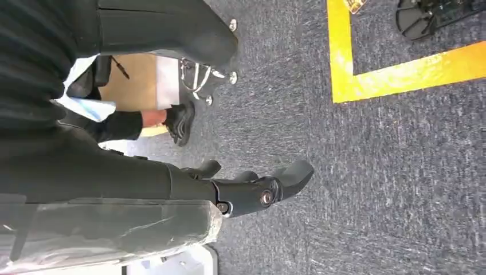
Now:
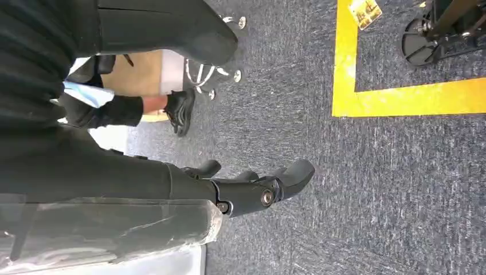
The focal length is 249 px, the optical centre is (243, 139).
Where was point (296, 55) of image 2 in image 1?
[290, 49]
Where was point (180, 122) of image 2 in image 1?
[179, 135]
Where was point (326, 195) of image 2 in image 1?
[336, 184]
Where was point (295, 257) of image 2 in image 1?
[311, 253]
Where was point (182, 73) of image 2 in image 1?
[178, 85]
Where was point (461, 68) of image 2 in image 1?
[459, 35]
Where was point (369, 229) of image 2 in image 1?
[385, 212]
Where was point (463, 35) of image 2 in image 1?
[457, 1]
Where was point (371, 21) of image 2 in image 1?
[361, 4]
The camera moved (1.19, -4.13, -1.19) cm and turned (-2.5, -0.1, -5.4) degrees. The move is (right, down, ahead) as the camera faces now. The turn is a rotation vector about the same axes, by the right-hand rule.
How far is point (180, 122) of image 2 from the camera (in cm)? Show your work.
Same point in image 1: (179, 135)
Lens distortion: small
Corrected for the turn = (179, 135) rotated by (2.5, 0.1, 5.4) degrees = (180, 118)
Disparity in y = 118 - 122 = -4 px, too small to triangulate
Depth by eye ≈ 143.9 cm
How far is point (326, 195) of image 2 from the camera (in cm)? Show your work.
Same point in image 1: (336, 184)
Lens distortion: small
Corrected for the turn = (336, 184) rotated by (2.5, 0.1, 5.4) degrees = (332, 181)
Disparity in y = 181 - 195 = -14 px
Pixels from centre = 181 - 139 = 42 px
Depth = (focal length * move down - pixels from centre * move ahead) / disparity = (249 * (-4.13) - 42 * (-1.19)) / (-14) = (-1028.37 - (-49.98)) / (-14) = -978.39 / (-14) = 69.9 cm
